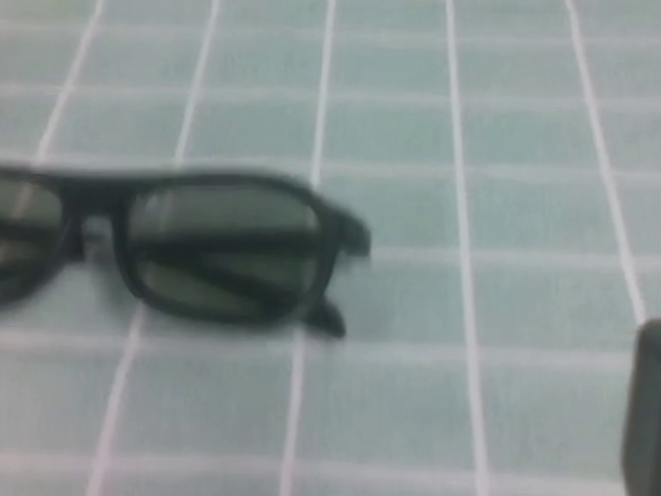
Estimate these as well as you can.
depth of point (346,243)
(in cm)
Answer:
Point (346,243) sits about 36.7 cm away.
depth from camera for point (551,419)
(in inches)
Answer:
About 12.3 in.
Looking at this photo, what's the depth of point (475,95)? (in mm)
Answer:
I'd estimate 446 mm.
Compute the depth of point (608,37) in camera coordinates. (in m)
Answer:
0.483 m.
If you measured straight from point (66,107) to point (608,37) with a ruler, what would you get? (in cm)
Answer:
It's about 24.7 cm.
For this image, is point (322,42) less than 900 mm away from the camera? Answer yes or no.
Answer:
Yes.
